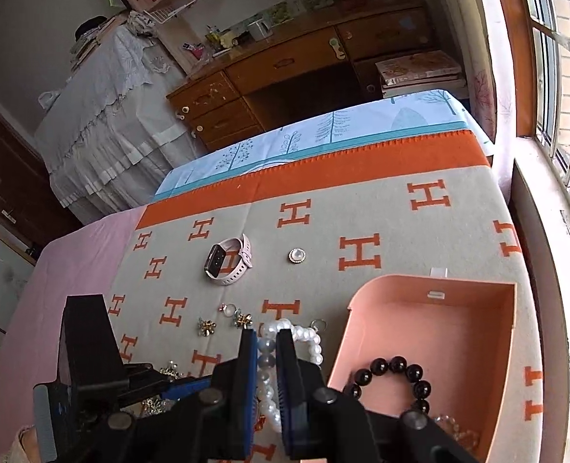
i need the depth for pixel (452, 431)
(A) 0.219 m
(B) 0.155 m

B

Judging from the image, how far is pixel (324, 441) from pixel (73, 316)?
(A) 0.083 m
(B) 0.182 m

B

How far away from the viewer does pixel (51, 125) sit?
(A) 1.603 m
(B) 3.263 m

A

How far from the camera would you say pixel (78, 59) is?
(A) 1.260 m
(B) 0.647 m

A

